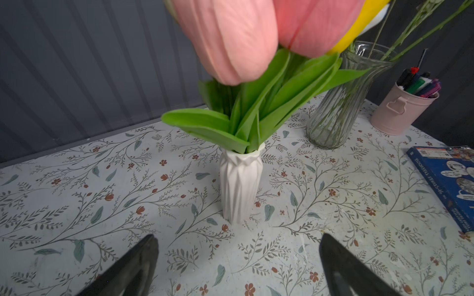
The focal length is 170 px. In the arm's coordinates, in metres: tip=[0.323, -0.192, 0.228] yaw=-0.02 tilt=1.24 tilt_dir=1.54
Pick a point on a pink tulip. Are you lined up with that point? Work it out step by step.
Pink tulip: pixel (231, 30)
Going straight down, the gripper lands at: (233, 290)
Offset right in the picture ≈ -0.004 m
Offset up in the picture ≈ 0.039 m
Picture right, in the arm's axes = (cos(yaw), sin(yaw)) = (cos(-0.02), sin(-0.02)) = (1.000, -0.020)
Picture up, in the arm's axes = (-sin(yaw), cos(yaw)) = (0.020, 1.000)
Move = offset right × picture right + offset up × picture up = -0.004 × (1.000, -0.020) + 0.039 × (0.020, 1.000) = (-0.003, 0.039) m
New position = tip + move = (0.323, -0.192) + (-0.003, 0.039) = (0.320, -0.153) m
Distance to move = √((-0.003)² + 0.039²) = 0.039 m
Lined up (within 0.02 m)? 0.039 ≥ 0.02, so no
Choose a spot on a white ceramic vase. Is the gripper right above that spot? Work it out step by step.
White ceramic vase: pixel (241, 167)
Going straight down, the gripper lands at: (233, 290)
Offset right in the picture ≈ 0.006 m
Offset up in the picture ≈ 0.091 m
Picture right, in the arm's axes = (cos(yaw), sin(yaw)) = (cos(-0.02), sin(-0.02)) = (1.000, -0.020)
Picture up, in the arm's axes = (-sin(yaw), cos(yaw)) = (0.020, 1.000)
Move = offset right × picture right + offset up × picture up = 0.006 × (1.000, -0.020) + 0.091 × (0.020, 1.000) = (0.008, 0.091) m
New position = tip + move = (0.323, -0.192) + (0.008, 0.091) = (0.331, -0.101) m
Distance to move = √(0.008² + 0.091²) = 0.091 m
Lined up (within 0.02 m)? 0.091 ≥ 0.02, so no
